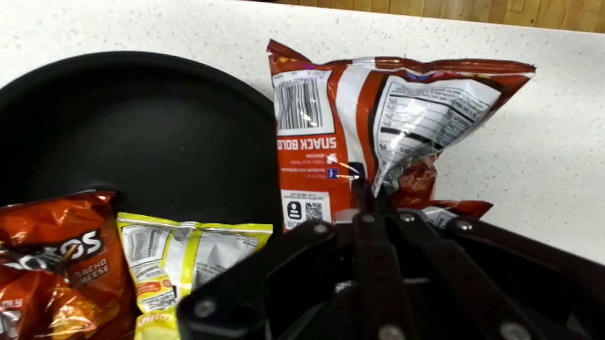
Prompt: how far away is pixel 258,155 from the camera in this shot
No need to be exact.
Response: It's about 30 cm away.

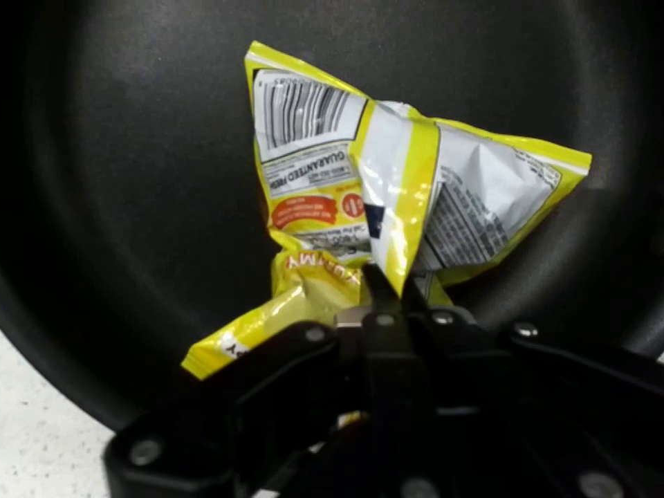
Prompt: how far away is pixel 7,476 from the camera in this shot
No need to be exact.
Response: It's about 23 cm away.

